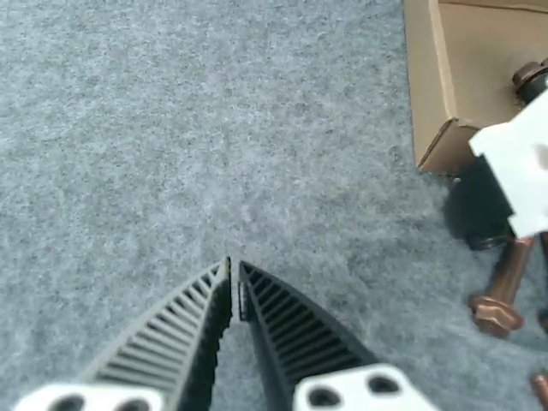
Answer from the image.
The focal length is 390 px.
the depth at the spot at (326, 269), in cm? ~18 centimetres
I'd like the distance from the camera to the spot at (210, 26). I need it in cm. ~25 centimetres
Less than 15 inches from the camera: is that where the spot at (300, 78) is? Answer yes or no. yes
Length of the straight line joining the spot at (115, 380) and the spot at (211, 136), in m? ~0.15 metres
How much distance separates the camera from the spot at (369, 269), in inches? ~7 inches
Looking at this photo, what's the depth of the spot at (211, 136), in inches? ~8 inches
